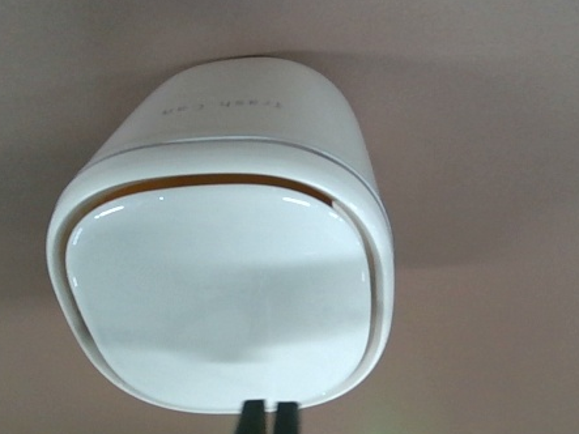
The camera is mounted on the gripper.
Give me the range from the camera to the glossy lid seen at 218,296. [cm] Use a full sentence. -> The glossy lid seen at 218,296 has a depth from the camera of 18.6 centimetres.
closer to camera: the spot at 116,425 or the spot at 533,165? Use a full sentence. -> Checking the spot at 116,425 against the spot at 533,165, the one with less depth is the spot at 533,165.
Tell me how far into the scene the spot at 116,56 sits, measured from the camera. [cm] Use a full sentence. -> The distance from the camera to the spot at 116,56 is 28.1 centimetres.
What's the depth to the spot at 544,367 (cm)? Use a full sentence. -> The image puts the spot at 544,367 at a depth of 40.9 centimetres.
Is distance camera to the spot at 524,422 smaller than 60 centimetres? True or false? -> True.
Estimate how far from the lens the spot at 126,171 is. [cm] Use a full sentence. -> The range from the camera to the spot at 126,171 is 16.8 centimetres.
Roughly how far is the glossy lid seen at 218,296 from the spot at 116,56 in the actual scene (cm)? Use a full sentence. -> The distance from the glossy lid seen at 218,296 to the spot at 116,56 is 16.5 centimetres.
